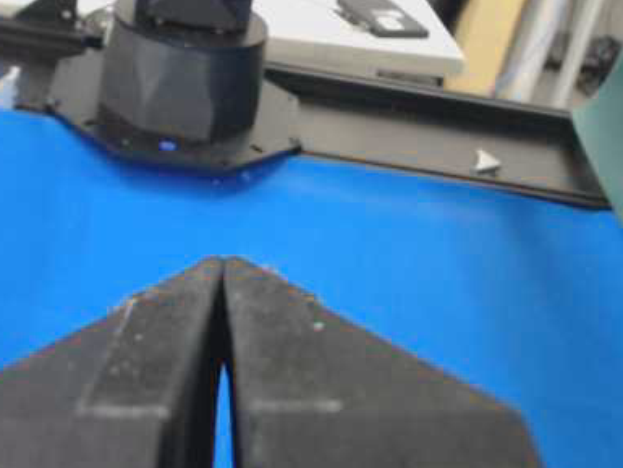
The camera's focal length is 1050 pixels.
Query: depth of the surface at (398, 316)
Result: 0.676 metres.
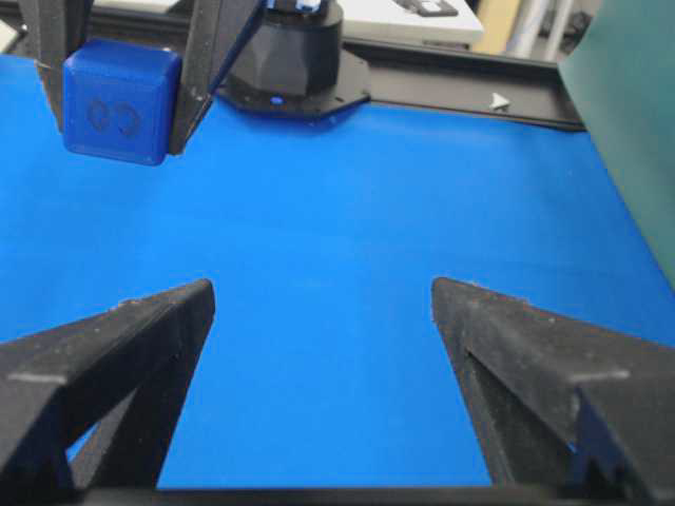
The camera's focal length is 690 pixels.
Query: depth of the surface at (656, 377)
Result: 0.087 metres.
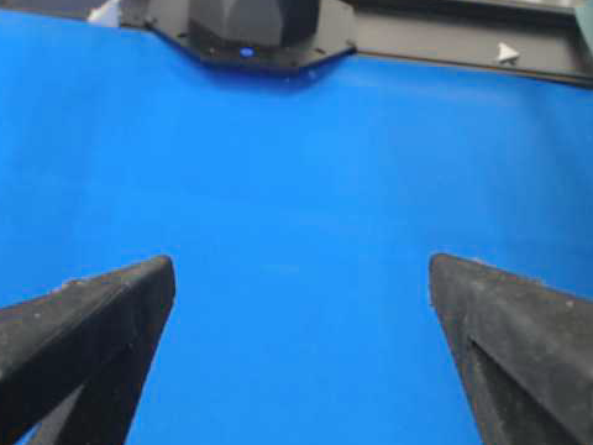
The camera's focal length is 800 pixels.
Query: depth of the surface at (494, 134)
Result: 0.695 metres.
